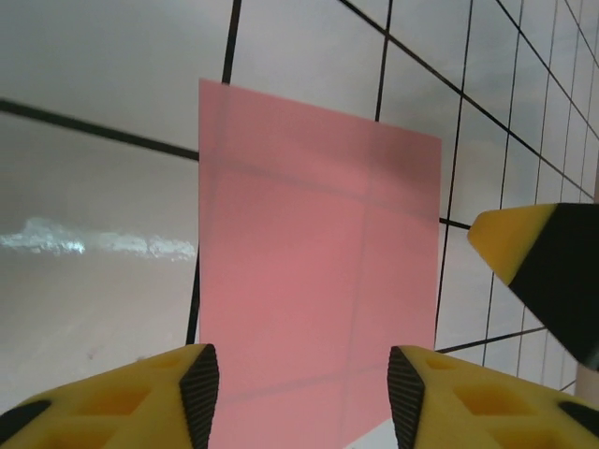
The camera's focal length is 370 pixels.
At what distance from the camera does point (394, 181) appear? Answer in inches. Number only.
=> 9.1
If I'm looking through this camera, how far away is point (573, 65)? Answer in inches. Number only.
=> 19.1
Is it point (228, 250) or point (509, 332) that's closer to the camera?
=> point (228, 250)
